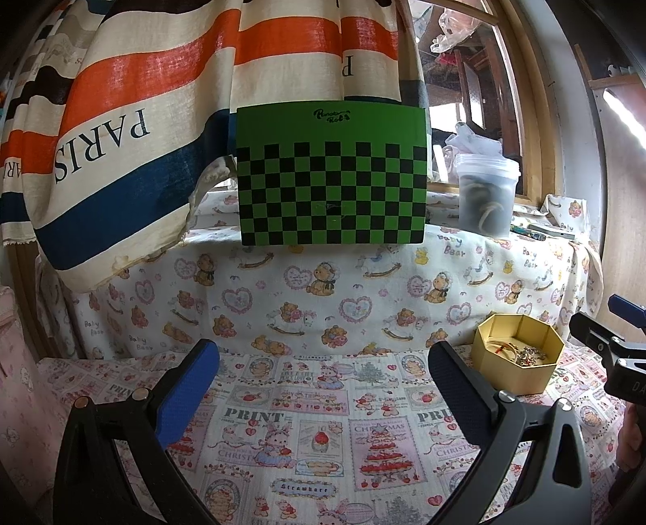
The estimated depth of the green checkered box located at [331, 178] from the camera is 20.6 cm.
From where the picture was taken, point [302, 342] is about 28.5 cm away.
The camera is separated from point [187, 313] by 27.5 cm.
The distance from the camera to point [387, 376] comes out to 24.6 cm.
